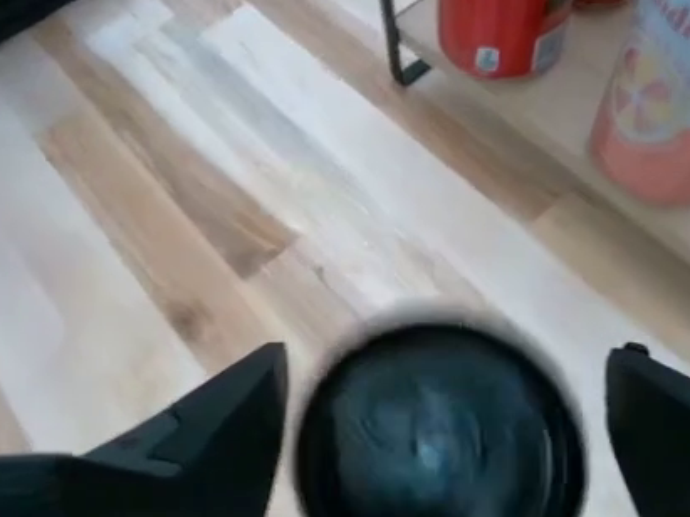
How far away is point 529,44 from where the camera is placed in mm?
251

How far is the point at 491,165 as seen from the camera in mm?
313

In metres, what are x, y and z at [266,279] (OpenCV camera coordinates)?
(-0.042, 0.012, 0.305)

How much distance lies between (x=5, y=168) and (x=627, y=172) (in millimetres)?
373

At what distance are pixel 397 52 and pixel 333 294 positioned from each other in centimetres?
15.2

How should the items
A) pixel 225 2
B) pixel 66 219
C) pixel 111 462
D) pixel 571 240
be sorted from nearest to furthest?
pixel 111 462 < pixel 571 240 < pixel 66 219 < pixel 225 2

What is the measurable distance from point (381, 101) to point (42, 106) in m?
0.235

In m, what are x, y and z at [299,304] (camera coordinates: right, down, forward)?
(-0.023, 0.025, 0.294)

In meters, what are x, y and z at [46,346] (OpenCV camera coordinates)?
(-0.161, 0.048, 0.310)

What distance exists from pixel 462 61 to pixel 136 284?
0.215 metres

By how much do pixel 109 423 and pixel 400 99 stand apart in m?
0.248

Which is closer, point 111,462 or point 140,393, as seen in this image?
point 111,462

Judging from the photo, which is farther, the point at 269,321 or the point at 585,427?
the point at 269,321

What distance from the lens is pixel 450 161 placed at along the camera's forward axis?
0.319 metres

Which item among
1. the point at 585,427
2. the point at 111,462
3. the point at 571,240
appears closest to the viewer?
the point at 111,462

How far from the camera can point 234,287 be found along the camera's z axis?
306mm

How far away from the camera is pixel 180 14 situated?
16.43 inches

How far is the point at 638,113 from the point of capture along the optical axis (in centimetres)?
19.7

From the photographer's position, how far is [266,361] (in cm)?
9.5

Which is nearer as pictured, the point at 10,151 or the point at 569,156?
the point at 569,156

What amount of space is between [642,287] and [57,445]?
0.306 metres

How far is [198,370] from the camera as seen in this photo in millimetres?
288

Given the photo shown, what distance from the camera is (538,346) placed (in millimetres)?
260
